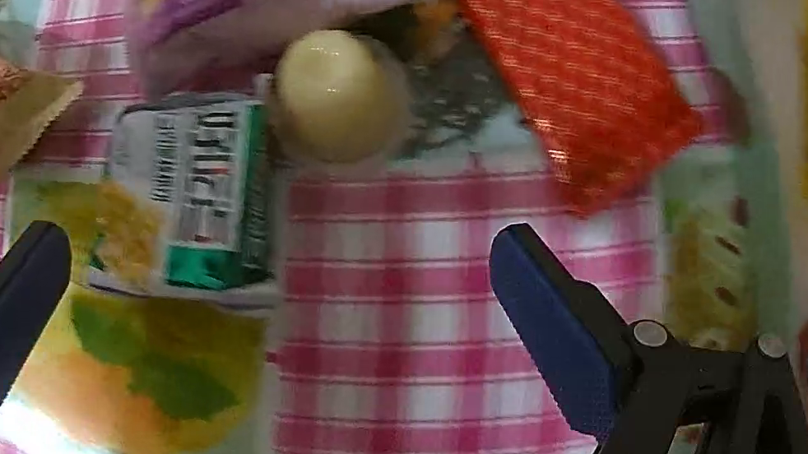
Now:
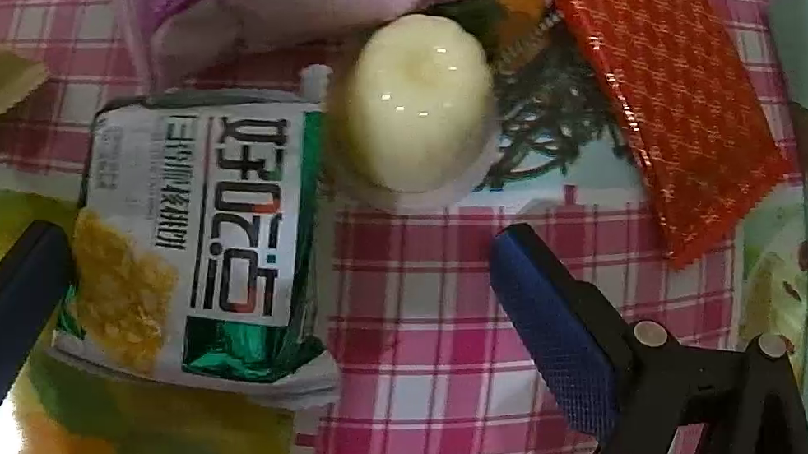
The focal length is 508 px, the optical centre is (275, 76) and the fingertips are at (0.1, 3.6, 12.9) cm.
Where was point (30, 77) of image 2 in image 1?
[66, 97]
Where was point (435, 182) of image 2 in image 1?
[358, 153]
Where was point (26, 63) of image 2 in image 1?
[64, 87]
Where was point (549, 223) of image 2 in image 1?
[458, 183]
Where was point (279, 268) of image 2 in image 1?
[232, 211]
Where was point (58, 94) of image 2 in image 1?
[95, 109]
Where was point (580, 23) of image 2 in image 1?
[477, 22]
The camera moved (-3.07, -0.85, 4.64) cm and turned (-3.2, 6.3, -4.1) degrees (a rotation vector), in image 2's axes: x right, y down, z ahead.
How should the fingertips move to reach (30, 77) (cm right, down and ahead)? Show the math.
Match in image 1: (66, 97)
Lens distortion: too large to triangulate
Depth ≈ 13.0 cm
Right of the camera ≈ -6.8 cm
Down from the camera ≈ 0.0 cm
From the fingertips = (right, down, depth) − fingertips = (-6.8, 0.0, 13.0) − (0.1, 3.6, 12.9) = (-6.9, -3.6, 0.1) cm
Between the fingers? no
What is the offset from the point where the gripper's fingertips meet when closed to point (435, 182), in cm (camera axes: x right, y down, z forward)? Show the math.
Match in image 1: (358, 153)
Lens distortion: small
Corrected for the turn = (358, 153) rotated by (3.2, -6.3, 4.1) degrees = (297, 127)
Parallax in x = 297 − 435 = -138 px
Pixels from centre = 297 − 275 = 22 px
Depth = (focal length × move right − pixels from centre × move ahead) ÷ parallax = (508 × (-3.07) − 22 × 4.64) ÷ (-138) = (-1559.56 − 102.08) ÷ (-138) = -1661.64 ÷ (-138) = 12.0 cm
Right of the camera ≈ 4.0 cm
Down from the camera ≈ 2.6 cm
From the fingertips = (right, down, depth) − fingertips = (4.0, 2.6, 12.0) − (0.1, 3.6, 12.9) = (3.9, -1.0, -0.9) cm
Between the fingers? maybe
